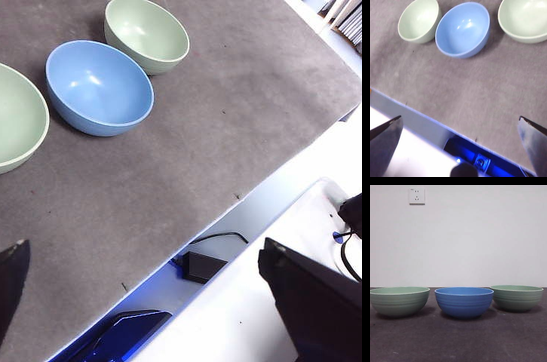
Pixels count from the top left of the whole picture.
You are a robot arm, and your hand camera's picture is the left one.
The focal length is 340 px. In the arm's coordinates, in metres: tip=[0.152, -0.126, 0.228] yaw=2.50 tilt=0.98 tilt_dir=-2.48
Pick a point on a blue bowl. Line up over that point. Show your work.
Blue bowl: pixel (97, 86)
Spot straight below the gripper: (56, 339)
Error right in the picture ≈ 0.011 m
Error up in the picture ≈ 0.321 m
Picture right, in the arm's axes = (cos(yaw), sin(yaw)) = (cos(2.50), sin(2.50)) = (-0.801, 0.598)
Picture up, in the arm's axes = (-sin(yaw), cos(yaw)) = (-0.598, -0.801)
Move = error right * picture right + error up * picture up = 0.011 * (-0.801, 0.598) + 0.321 * (-0.598, -0.801) = (-0.201, -0.251) m
Goal = tip + move = (0.152, -0.126) + (-0.201, -0.251) = (-0.049, -0.377) m
Length of the move = sqrt((-0.201)^2 + (-0.251)^2) = 0.322 m
Lined up already (within 0.02 m)? 0.322 >= 0.02, so no
